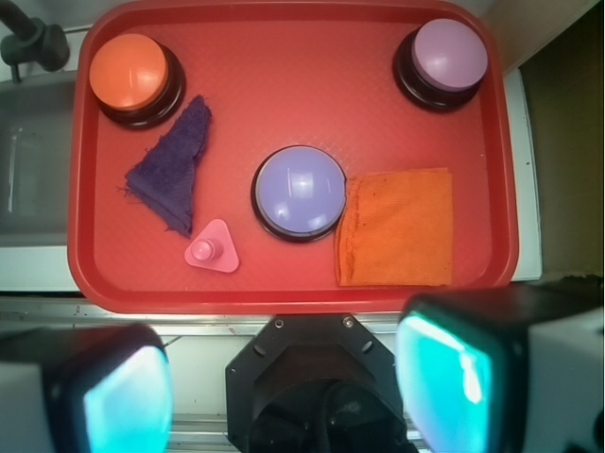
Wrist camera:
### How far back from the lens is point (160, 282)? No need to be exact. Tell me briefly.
About 28 centimetres from the camera.

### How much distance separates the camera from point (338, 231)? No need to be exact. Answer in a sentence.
I'd say 28 centimetres.

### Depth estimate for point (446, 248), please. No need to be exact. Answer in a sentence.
I'd estimate 28 centimetres.

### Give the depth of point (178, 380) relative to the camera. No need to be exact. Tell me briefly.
About 28 centimetres from the camera.

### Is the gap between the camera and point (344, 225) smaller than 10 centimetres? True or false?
False

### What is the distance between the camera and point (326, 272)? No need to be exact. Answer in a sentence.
I'd estimate 28 centimetres.

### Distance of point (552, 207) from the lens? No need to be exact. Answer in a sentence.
It's 28 centimetres away.

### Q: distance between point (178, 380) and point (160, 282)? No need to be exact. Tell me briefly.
Roughly 9 centimetres.

